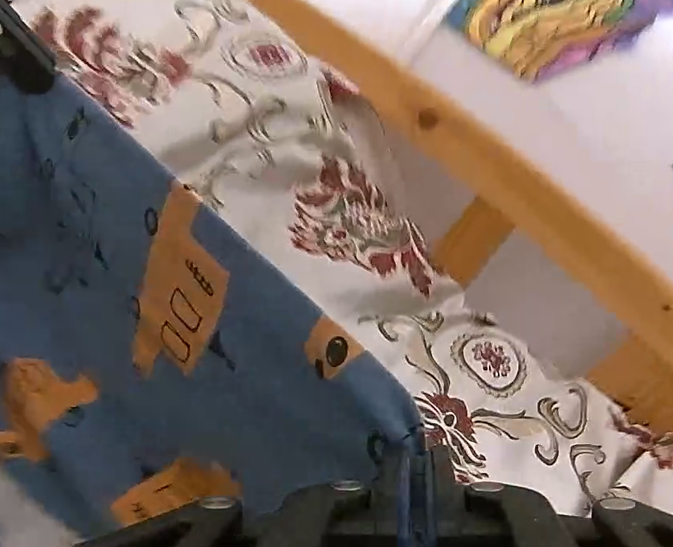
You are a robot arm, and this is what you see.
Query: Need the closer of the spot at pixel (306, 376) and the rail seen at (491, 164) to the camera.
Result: The spot at pixel (306, 376) is closer to the camera.
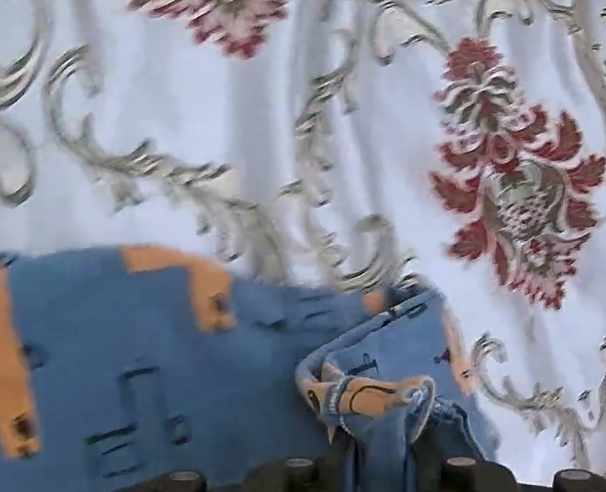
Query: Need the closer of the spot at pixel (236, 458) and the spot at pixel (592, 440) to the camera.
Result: The spot at pixel (236, 458) is closer to the camera.
